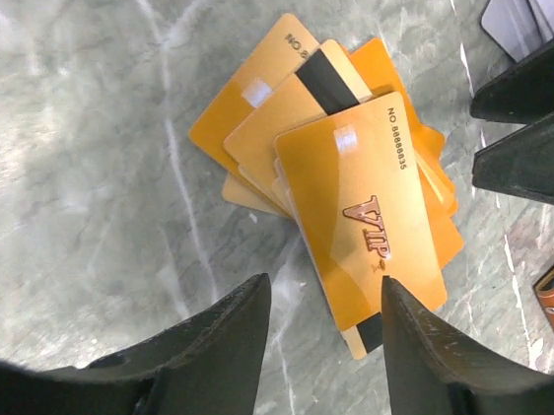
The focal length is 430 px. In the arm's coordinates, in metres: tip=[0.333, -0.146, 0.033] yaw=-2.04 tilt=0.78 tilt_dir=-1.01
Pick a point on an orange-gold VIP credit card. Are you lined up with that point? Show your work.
Orange-gold VIP credit card: pixel (353, 182)
Going straight down, the gripper lands at: (298, 265)
Offset right in the image ≈ 0.018 m
Offset up in the image ≈ 0.033 m
Image right, in the arm's axes = (cos(yaw), sin(yaw)) = (cos(-2.04), sin(-2.04)) = (-0.452, -0.892)
Image up, in the arm's axes = (-sin(yaw), cos(yaw)) = (0.892, -0.452)
Move = offset right × image right + offset up × image up = 0.018 × (-0.452, -0.892) + 0.033 × (0.892, -0.452) = (0.021, -0.031) m
New position = tip + move = (0.333, -0.146) + (0.021, -0.031) = (0.354, -0.177) m
Distance to move = √(0.021² + (-0.031)²) = 0.037 m
Lined up (within 0.02 m)? 0.037 ≥ 0.02, so no
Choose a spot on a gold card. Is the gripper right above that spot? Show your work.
Gold card: pixel (289, 42)
Going straight down, the gripper lands at: (298, 265)
Offset right in the image ≈ -0.005 m
Offset up in the image ≈ 0.081 m
Image right, in the arm's axes = (cos(yaw), sin(yaw)) = (cos(-2.04), sin(-2.04)) = (-0.452, -0.892)
Image up, in the arm's axes = (-sin(yaw), cos(yaw)) = (0.892, -0.452)
Move = offset right × image right + offset up × image up = -0.005 × (-0.452, -0.892) + 0.081 × (0.892, -0.452) = (0.075, -0.032) m
New position = tip + move = (0.333, -0.146) + (0.075, -0.032) = (0.408, -0.178) m
Distance to move = √(0.075² + (-0.032)²) = 0.082 m
Lined up (within 0.02 m)? 0.082 ≥ 0.02, so no
